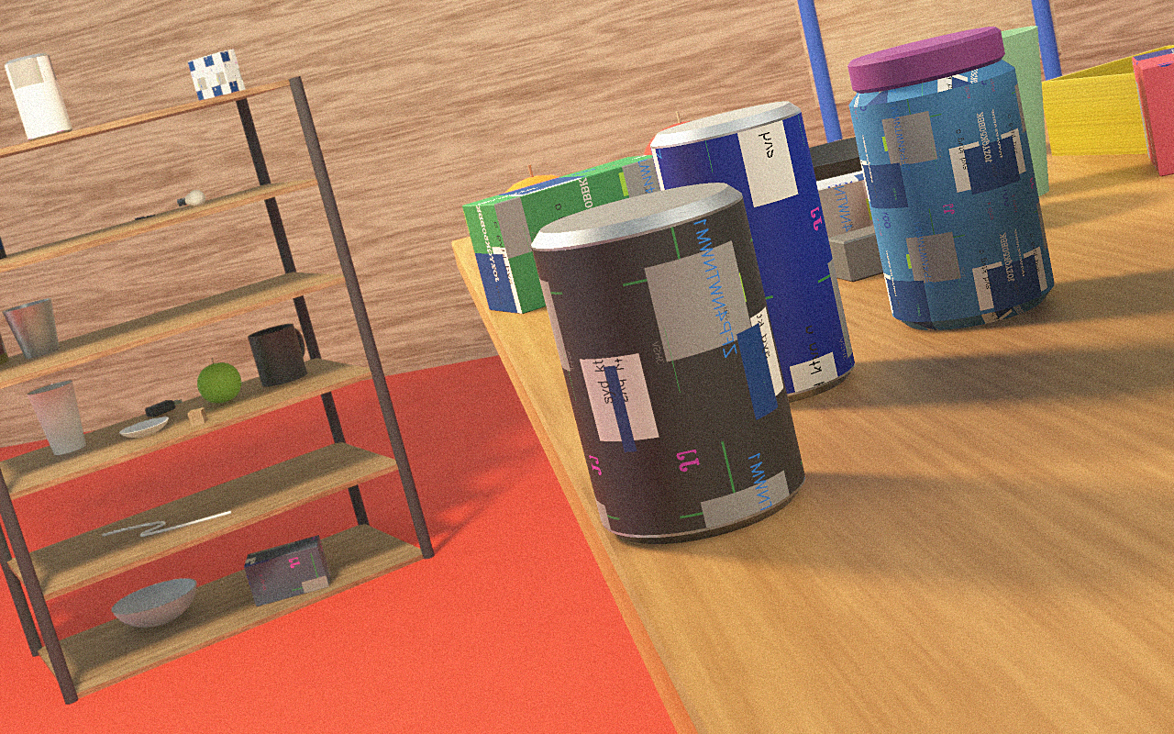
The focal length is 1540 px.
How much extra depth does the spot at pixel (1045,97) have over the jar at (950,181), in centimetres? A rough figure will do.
46 cm
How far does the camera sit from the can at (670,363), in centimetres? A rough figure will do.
50 cm
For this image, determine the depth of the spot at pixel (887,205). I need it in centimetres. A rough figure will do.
71 cm
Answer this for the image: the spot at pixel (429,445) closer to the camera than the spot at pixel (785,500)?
No
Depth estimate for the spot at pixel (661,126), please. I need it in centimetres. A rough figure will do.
393 cm
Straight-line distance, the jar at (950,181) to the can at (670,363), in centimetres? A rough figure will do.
25 cm
